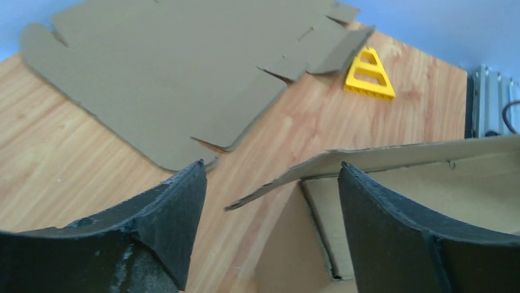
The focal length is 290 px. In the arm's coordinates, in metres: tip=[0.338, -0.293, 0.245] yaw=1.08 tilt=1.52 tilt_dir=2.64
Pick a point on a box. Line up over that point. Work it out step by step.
Box: pixel (481, 179)
Where the gripper would land: (241, 264)
Offset right in the picture ≈ 0.164 m
Offset up in the picture ≈ 0.025 m
Picture right, in the arm's axes = (cos(yaw), sin(yaw)) = (cos(1.08), sin(1.08)) = (0.471, 0.882)
Picture up, in the arm's axes = (-sin(yaw), cos(yaw)) = (-0.882, 0.471)
Move = offset right × picture right + offset up × picture up = 0.164 × (0.471, 0.882) + 0.025 × (-0.882, 0.471) = (0.055, 0.156) m
Goal = tip + move = (0.338, -0.293) + (0.055, 0.156) = (0.393, -0.137) m
Length of the move = √(0.055² + 0.156²) = 0.165 m
Lined up to begin with (within 0.02 m)? 0.165 ≥ 0.02, so no
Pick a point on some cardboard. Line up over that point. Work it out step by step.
Cardboard: pixel (167, 54)
Where the gripper would land: (241, 264)
Offset right in the picture ≈ -0.146 m
Offset up in the picture ≈ 0.316 m
Picture right, in the arm's axes = (cos(yaw), sin(yaw)) = (cos(1.08), sin(1.08)) = (0.471, 0.882)
Picture up, in the arm's axes = (-sin(yaw), cos(yaw)) = (-0.882, 0.471)
Move = offset right × picture right + offset up × picture up = -0.146 × (0.471, 0.882) + 0.316 × (-0.882, 0.471) = (-0.347, 0.020) m
Goal = tip + move = (0.338, -0.293) + (-0.347, 0.020) = (-0.009, -0.273) m
Length of the move = √((-0.347)² + 0.020²) = 0.348 m
Lined up to begin with (within 0.02 m)? 0.348 ≥ 0.02, so no
